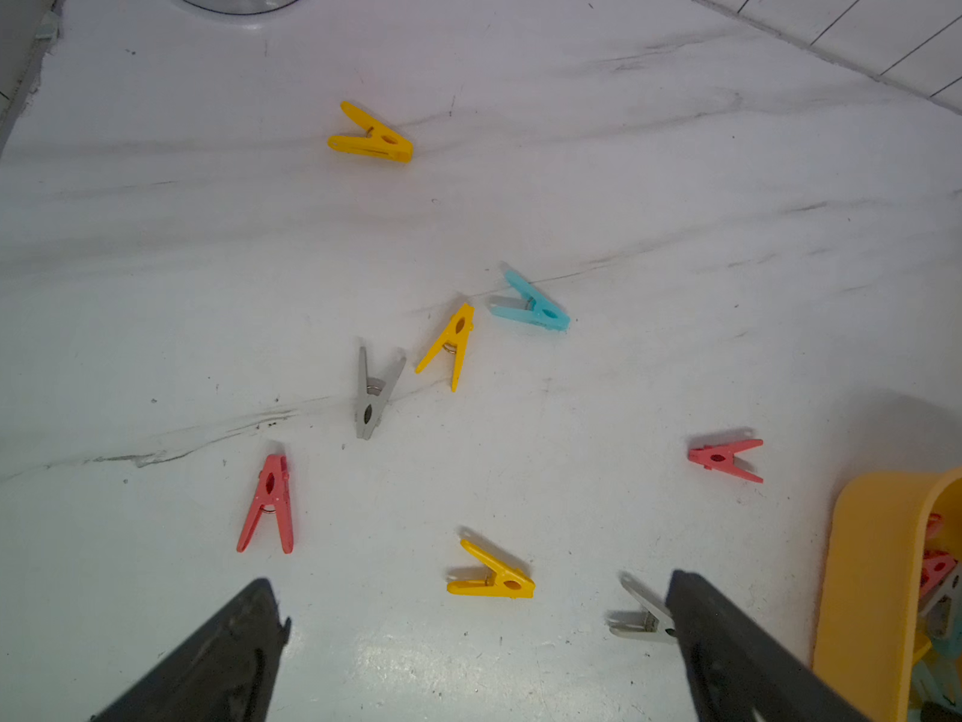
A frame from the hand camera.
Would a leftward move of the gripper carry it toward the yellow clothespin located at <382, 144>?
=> Yes
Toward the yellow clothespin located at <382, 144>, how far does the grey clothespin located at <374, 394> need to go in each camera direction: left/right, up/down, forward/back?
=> Right: 0.2 centimetres; up: 16.0 centimetres; forward: 1.6 centimetres
